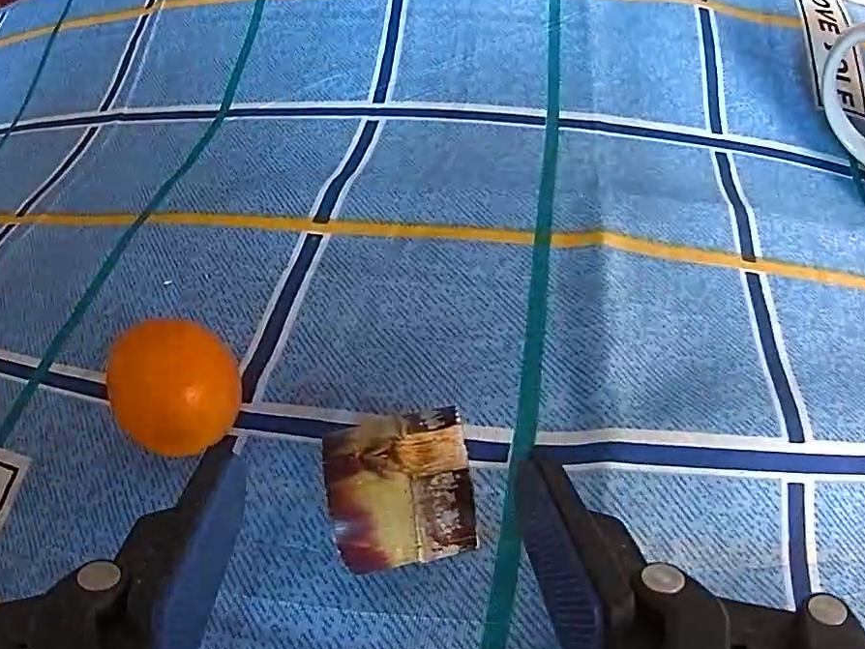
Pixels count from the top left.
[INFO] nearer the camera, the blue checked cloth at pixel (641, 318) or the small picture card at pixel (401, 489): small picture card
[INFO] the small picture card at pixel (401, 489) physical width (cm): 2.9
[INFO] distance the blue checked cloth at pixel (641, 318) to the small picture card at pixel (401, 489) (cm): 9.7
